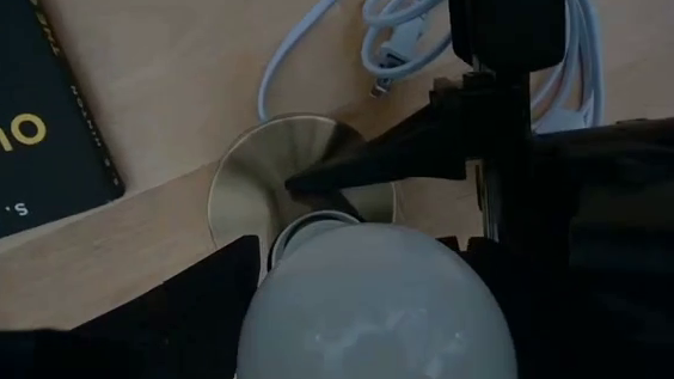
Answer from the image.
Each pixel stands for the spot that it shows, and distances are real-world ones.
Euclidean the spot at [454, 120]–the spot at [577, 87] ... 14.5 cm
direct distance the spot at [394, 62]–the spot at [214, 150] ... 10.2 cm
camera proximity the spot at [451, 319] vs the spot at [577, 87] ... The spot at [451, 319]
